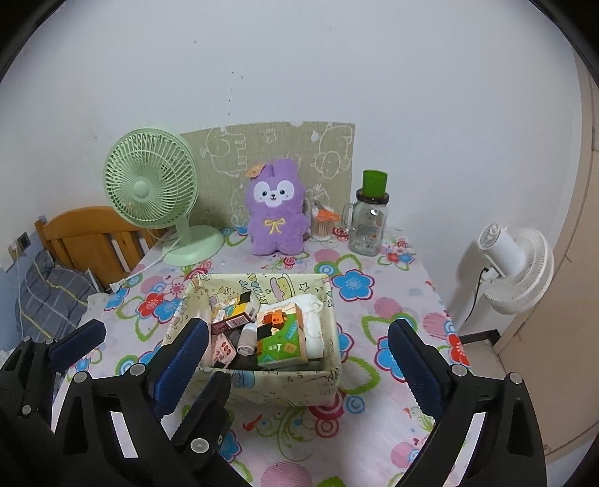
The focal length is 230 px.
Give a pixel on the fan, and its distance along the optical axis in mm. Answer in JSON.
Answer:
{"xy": [149, 180], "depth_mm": 339}

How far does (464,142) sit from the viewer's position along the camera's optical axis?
0.460m

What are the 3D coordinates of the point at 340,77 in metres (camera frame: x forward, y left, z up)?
(0.410, -0.098, 0.414)

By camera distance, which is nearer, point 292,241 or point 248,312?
point 248,312

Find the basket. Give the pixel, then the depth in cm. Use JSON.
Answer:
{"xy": [270, 390], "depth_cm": 20.7}

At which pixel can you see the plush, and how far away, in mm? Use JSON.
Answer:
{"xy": [275, 213], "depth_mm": 492}

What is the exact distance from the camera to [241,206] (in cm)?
61.6

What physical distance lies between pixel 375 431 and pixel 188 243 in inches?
21.88

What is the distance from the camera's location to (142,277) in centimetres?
46.6

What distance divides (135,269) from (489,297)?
101.6cm

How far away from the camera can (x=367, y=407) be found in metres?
0.243

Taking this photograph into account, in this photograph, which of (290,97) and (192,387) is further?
(290,97)

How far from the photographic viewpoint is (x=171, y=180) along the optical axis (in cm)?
35.7

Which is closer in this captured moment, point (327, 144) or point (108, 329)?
point (108, 329)

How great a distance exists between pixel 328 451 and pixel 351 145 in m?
0.597

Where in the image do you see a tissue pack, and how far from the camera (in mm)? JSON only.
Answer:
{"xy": [283, 339], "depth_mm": 247}

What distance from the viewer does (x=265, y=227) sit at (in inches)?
19.60

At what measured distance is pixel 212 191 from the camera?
591 mm

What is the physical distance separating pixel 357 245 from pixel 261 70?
1.562ft

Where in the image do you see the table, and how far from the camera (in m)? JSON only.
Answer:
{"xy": [396, 284], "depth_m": 0.436}

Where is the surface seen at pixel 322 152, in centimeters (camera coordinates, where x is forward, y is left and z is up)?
(52.4, -5.9, 25.6)

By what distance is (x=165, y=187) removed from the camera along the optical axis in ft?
1.173
